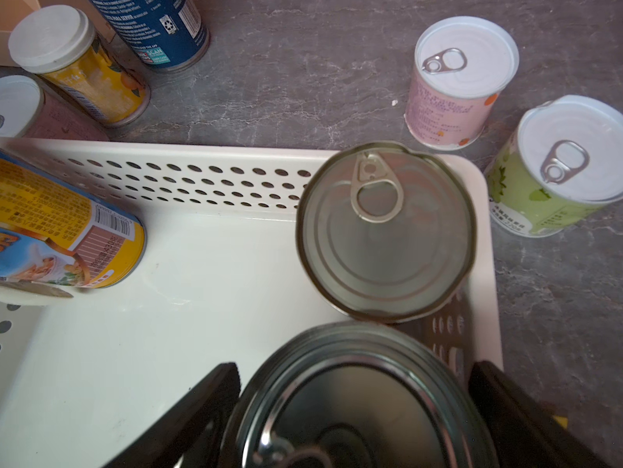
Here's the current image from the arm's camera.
Query: From the jaws, how far left or right is the white perforated basket at <185, 178>? Measure in centimeters.
Result: The side offset from the fingertips to the white perforated basket at <185, 178> works out to 11.8 centimeters left.
Query: What lateral offset do the fingertips have to make up to be aligned with the slim yellow-labelled can at <43, 227>? Measure in centimeters.
Result: The arm's lateral step to align the jaws with the slim yellow-labelled can at <43, 227> is 19.2 centimeters left.
Query: How far would the fingers have to move in a straight line to touch the dark pull-tab can at <385, 231>? Measure in centimeters.
Result: The distance from the fingertips to the dark pull-tab can at <385, 231> is 5.4 centimeters.
Query: Please tell me the depth of the white perforated basket at <185, 178> as seen from the camera. Measure in centimeters.
Result: The camera sees the white perforated basket at <185, 178> at a depth of 18.5 centimeters.
Query: What's the vertical misalignment between the gripper heading and the white perforated basket at <185, 178>, seen in the wrist cam? Measure in centimeters.
Result: Aligning the fingers with the white perforated basket at <185, 178>, as seen in the wrist camera, takes a vertical move of 3.5 centimeters up.
Query: What forward distance along the approach axis separates the fingertips from the slim yellow-labelled can at <43, 227>? Measure in centimeters.
Result: The fingertips would draw even with the slim yellow-labelled can at <43, 227> after a forward move of 8.1 centimeters.
